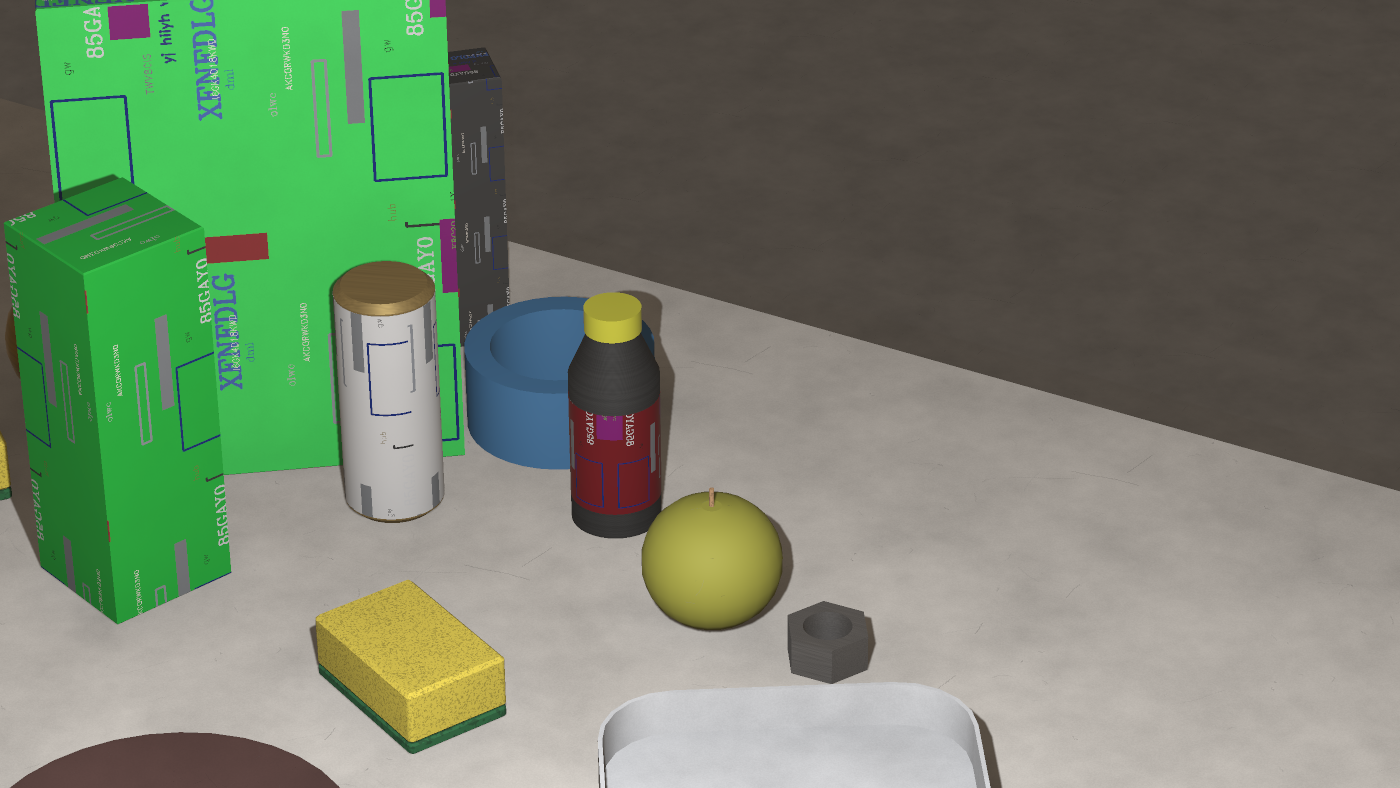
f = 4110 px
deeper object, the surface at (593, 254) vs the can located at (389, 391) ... surface at (593, 254)
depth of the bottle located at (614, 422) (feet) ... 7
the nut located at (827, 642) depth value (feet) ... 7
